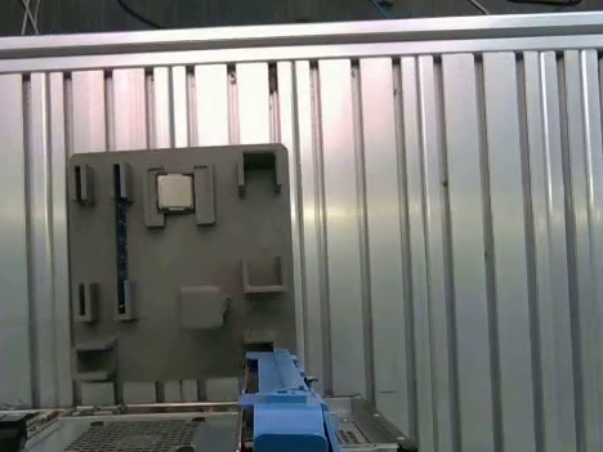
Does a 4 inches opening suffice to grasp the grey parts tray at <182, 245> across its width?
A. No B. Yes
A.

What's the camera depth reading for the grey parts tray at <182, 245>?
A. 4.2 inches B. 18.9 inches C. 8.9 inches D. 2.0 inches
B.

